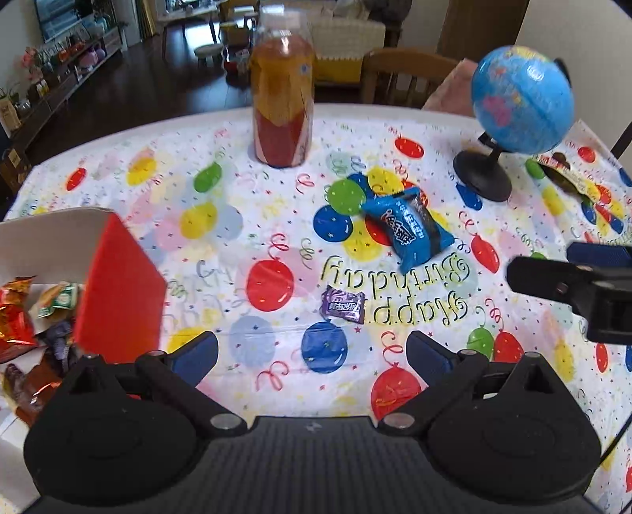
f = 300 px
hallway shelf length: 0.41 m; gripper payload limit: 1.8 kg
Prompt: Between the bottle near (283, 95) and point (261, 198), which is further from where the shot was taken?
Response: Point (261, 198).

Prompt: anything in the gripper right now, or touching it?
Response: Nothing, the jaws are open and empty

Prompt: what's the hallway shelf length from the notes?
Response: 0.41 m

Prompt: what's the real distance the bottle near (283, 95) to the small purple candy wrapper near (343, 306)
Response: 210 mm.

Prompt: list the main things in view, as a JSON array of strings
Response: ["bottle of amber-red liquid", "small globe on a black stand", "blue snack packet", "small purple wrapper", "red and white box with wrapped sweets", "balloon-print tablecloth", "wooden chair", "black gripper"]

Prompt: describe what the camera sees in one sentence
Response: A black gripper faces a table with a balloon-print birthday tablecloth, holding a bottle of amber-red liquid, a small globe, a blue snack packet, a small purple wrapper and an open box of wrapped sweets, with a room behind.

